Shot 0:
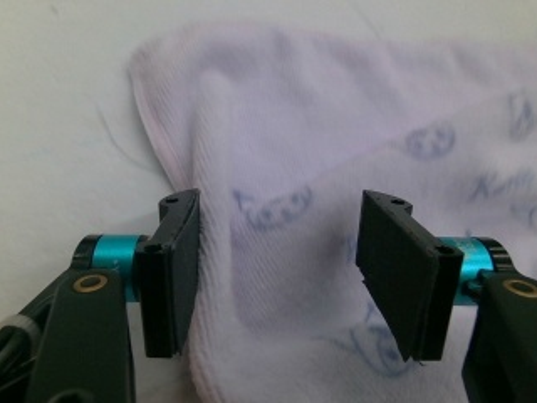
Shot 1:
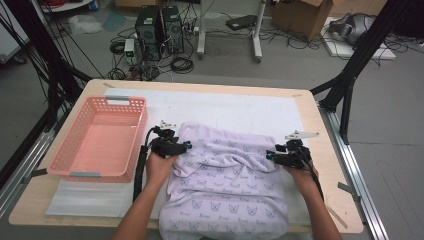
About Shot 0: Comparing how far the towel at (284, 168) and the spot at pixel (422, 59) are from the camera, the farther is the spot at pixel (422, 59).
